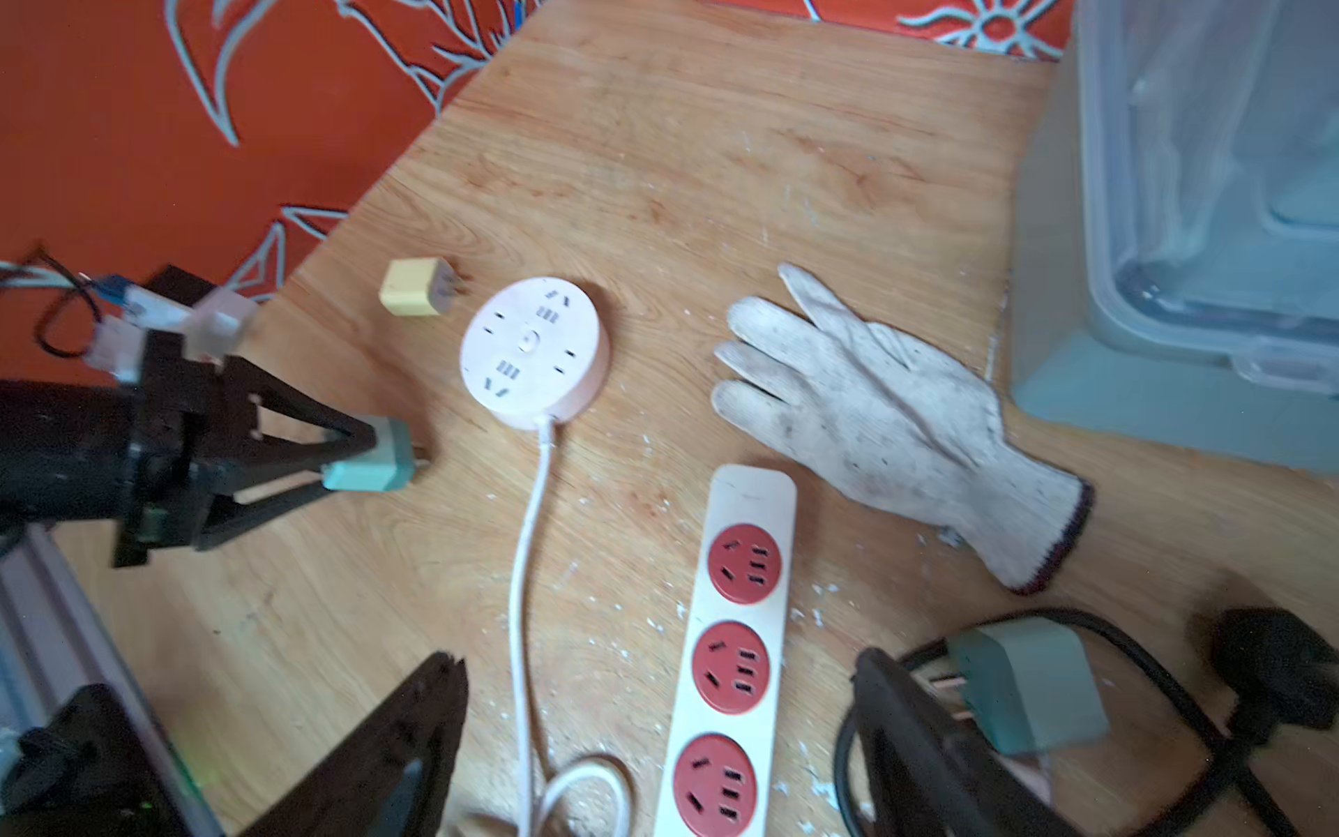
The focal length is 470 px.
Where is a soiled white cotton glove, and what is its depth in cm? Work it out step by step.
Location: (884, 420)
Endpoints: (858, 502), (946, 353)
Span in pixels = √((946 − 858)² + (502 − 353)²) = 173 px
Real span ≈ 10.0 cm
Depth = focal length × real span / span in pixels = 470 × 10.0 / 173 = 27.2 cm
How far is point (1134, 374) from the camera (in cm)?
19.3
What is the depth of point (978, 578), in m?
0.24
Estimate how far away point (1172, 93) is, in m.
0.16
